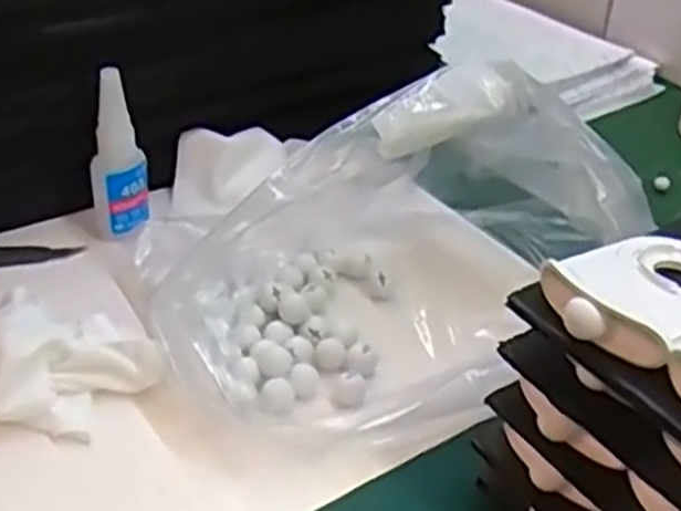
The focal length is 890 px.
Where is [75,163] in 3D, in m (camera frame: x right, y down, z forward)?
(-0.154, -0.054, 0.514)

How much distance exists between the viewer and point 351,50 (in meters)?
0.63

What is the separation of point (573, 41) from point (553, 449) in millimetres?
558

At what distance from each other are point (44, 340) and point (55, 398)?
28 millimetres

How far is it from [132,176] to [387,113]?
167 millimetres

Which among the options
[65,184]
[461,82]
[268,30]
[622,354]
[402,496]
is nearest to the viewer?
[622,354]

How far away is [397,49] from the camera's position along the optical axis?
26.05 inches

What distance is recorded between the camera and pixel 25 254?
1.698 ft

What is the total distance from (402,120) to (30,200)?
228mm

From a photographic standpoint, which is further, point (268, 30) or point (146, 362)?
point (268, 30)

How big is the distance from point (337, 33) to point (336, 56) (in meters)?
0.02

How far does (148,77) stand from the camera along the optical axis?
1.747 ft

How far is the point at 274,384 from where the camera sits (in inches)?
17.37

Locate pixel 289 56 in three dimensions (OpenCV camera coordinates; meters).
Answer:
(-0.035, -0.134, 0.600)

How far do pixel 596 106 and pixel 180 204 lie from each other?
1.224ft

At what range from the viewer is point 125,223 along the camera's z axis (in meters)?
0.54

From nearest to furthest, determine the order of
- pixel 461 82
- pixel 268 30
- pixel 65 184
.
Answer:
pixel 461 82 < pixel 65 184 < pixel 268 30

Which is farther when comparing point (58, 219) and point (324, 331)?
point (58, 219)

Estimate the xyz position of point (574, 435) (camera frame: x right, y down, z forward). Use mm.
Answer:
(93, 71, 353)

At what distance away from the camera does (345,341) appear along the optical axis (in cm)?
46.8

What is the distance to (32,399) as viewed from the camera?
41.2 centimetres

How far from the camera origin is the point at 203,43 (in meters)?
0.55

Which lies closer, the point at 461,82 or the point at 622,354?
the point at 622,354
